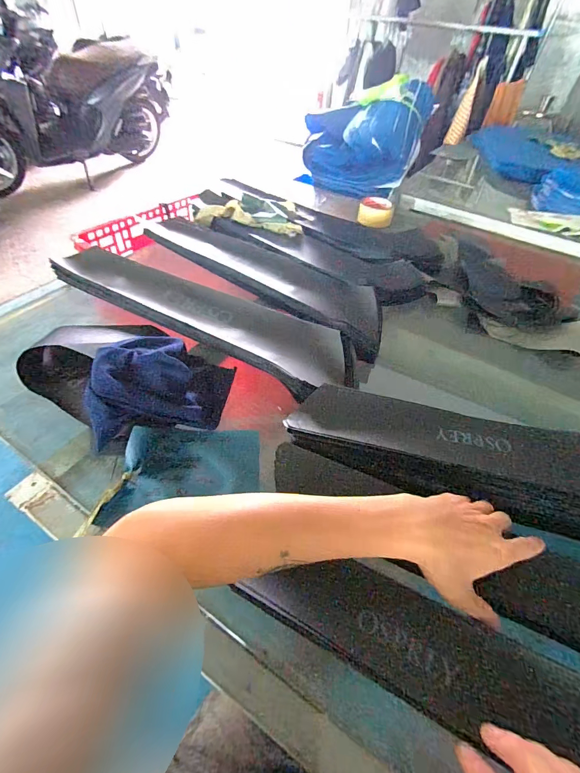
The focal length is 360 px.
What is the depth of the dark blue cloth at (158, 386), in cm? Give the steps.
Edges: (83, 393), (229, 393)
Real span ≈ 20.3 cm
Apparent span = 229 - 83 = 146 px
Distance = focal length × real span / apparent span = 360 × 20.3 / 146 = 50.1 cm
